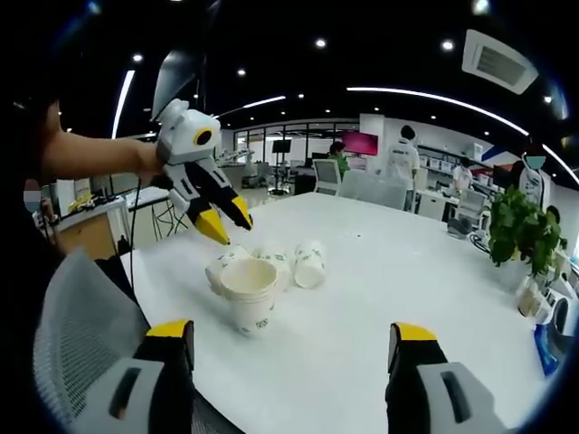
Prompt: Is the spot at x=271, y=253 more distant from the camera than 700 millimeters? Return JSON.
Response: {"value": false}

Prompt: please estimate depth for the spot at x=316, y=124
Measure in millimetres. A rough figure will do. Return JSON.
Response: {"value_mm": 4939}

Prompt: Need depth of the white desk located at x=379, y=298 from the camera. Measure in millimetres. A rough figure will do. Return JSON.
Response: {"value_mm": 328}

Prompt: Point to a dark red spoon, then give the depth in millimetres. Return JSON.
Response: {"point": null, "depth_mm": null}

